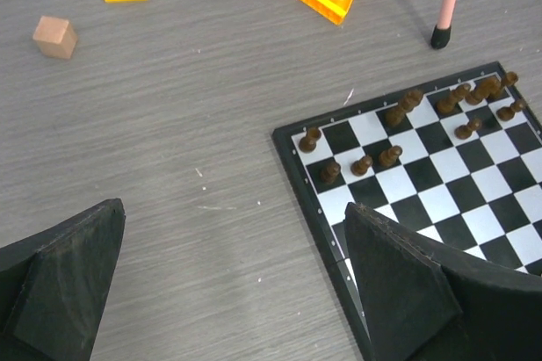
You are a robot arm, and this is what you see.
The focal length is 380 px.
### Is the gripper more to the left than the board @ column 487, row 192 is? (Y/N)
Y

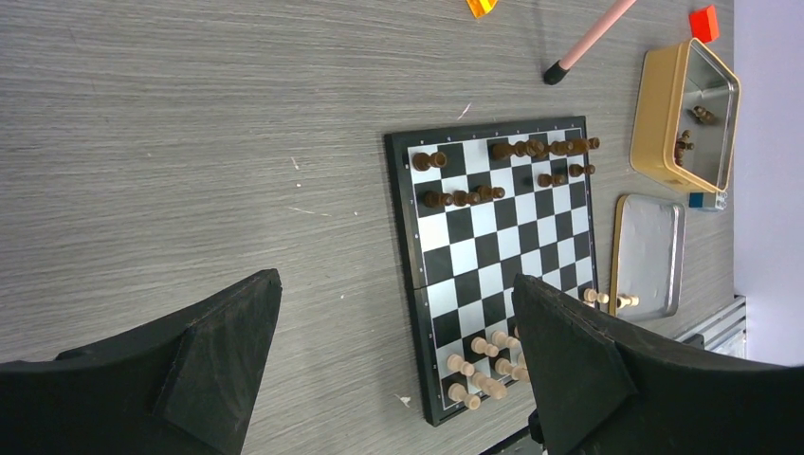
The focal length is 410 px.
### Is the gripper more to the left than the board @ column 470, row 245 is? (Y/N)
Y

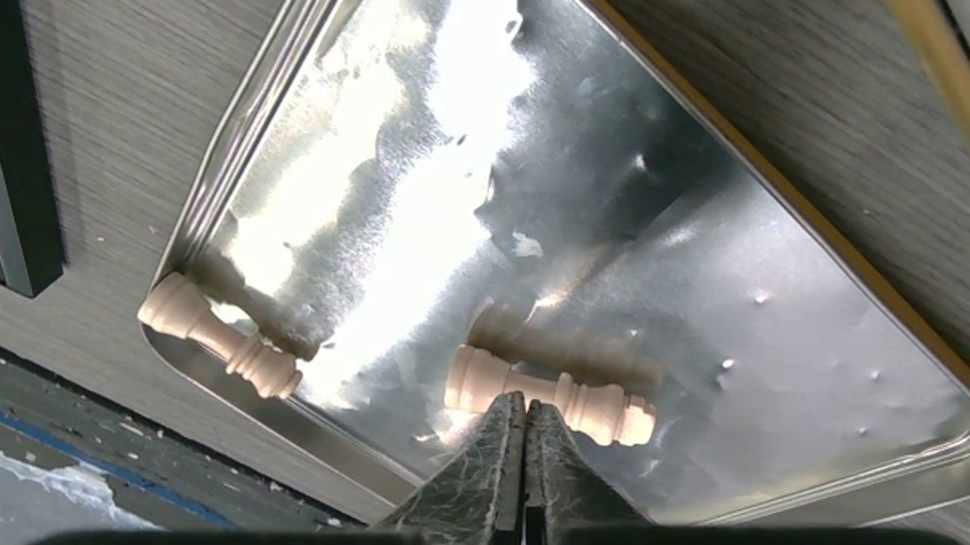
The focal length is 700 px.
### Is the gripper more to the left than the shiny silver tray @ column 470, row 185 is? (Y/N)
N

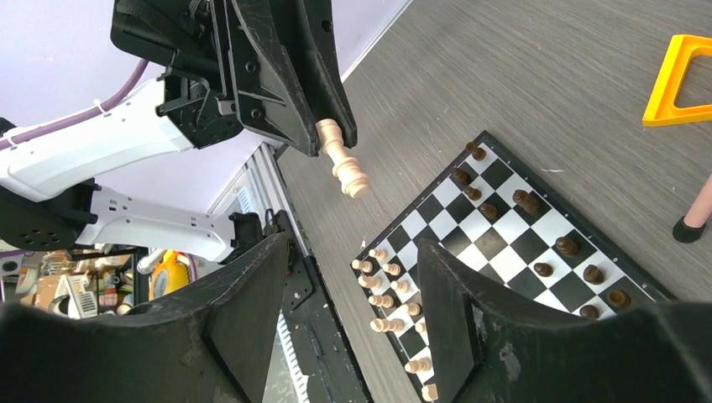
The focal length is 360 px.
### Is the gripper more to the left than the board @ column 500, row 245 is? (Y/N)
Y

